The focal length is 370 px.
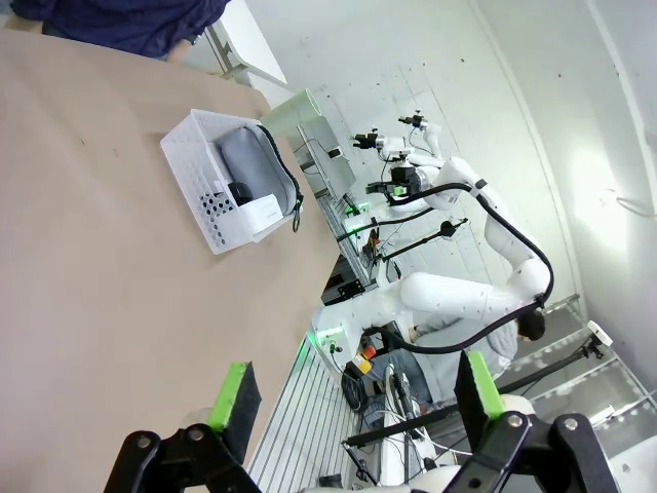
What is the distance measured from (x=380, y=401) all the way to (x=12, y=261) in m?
1.233

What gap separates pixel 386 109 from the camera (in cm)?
288.6

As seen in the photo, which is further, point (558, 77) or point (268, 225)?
point (558, 77)

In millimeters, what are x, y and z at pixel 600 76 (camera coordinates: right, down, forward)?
(1487, -960, 1481)

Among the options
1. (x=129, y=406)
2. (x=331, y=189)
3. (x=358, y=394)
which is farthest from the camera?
(x=331, y=189)

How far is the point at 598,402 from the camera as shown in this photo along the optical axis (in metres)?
2.125

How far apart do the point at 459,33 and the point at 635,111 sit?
65.38 inches

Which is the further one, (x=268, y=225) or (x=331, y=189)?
(x=331, y=189)

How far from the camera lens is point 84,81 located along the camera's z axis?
1.227 feet

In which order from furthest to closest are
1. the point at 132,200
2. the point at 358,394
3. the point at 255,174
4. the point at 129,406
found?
the point at 358,394 > the point at 255,174 > the point at 132,200 > the point at 129,406

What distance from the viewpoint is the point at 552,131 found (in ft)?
7.568

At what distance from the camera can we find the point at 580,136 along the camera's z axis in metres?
1.981

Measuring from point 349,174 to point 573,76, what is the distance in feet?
5.137

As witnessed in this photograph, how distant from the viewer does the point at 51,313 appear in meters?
0.251

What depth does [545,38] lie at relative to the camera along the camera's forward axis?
177.3 cm

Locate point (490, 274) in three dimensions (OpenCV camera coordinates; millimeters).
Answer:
(1445, 203, 3108)

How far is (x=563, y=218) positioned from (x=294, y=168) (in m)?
2.677

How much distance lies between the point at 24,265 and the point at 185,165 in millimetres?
299

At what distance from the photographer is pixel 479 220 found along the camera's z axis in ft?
9.664

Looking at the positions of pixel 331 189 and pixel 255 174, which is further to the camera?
pixel 331 189

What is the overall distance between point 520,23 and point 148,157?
2.556 metres

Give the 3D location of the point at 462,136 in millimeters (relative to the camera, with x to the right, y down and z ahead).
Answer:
(1091, -942, 2796)

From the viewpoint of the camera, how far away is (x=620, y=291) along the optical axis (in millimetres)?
2171
